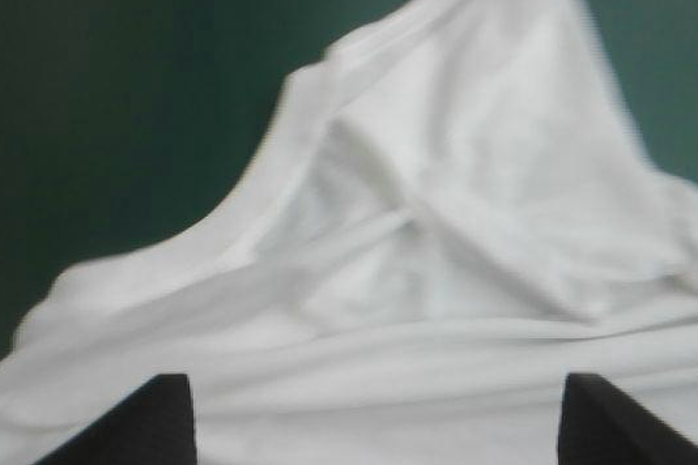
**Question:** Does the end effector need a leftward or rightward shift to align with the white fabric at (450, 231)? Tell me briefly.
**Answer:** The white fabric at (450, 231) is positioned to the gripper's right.

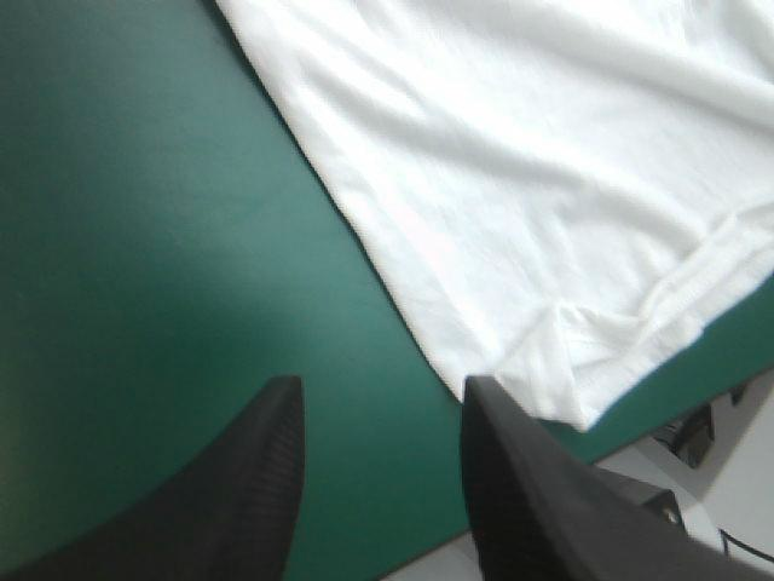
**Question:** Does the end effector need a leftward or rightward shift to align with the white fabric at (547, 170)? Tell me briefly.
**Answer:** The white fabric at (547, 170) is positioned to the gripper's right.

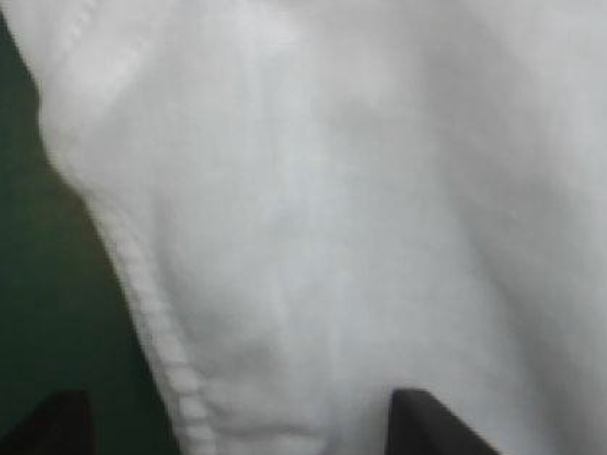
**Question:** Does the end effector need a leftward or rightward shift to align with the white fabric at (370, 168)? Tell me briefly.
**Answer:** The white fabric at (370, 168) is positioned to the gripper's right.

